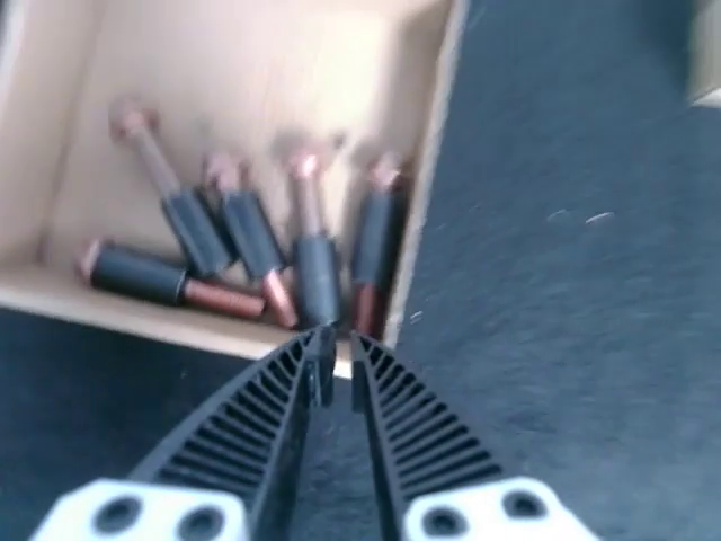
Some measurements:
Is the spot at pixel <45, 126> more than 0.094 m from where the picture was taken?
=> Yes
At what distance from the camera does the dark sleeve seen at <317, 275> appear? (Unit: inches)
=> Approx. 8.0 in
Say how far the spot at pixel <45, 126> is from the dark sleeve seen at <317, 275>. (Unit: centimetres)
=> Approx. 12.2 cm
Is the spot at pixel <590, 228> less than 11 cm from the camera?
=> No
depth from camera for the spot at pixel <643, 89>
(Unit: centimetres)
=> Approx. 21.5 cm
